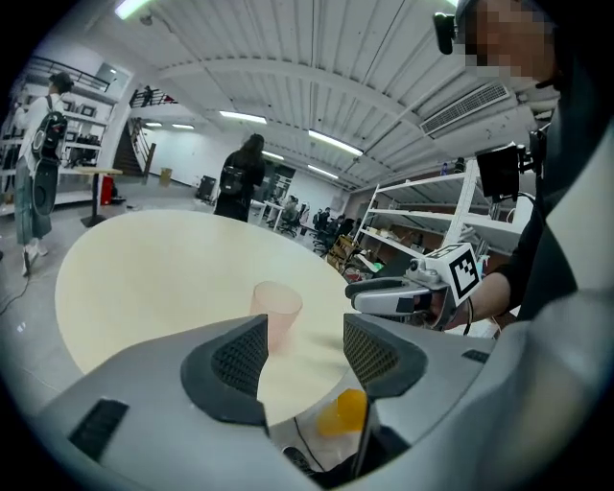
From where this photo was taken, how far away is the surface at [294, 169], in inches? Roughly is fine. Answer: 179 inches
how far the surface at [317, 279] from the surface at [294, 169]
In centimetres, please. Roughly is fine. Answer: 483 centimetres
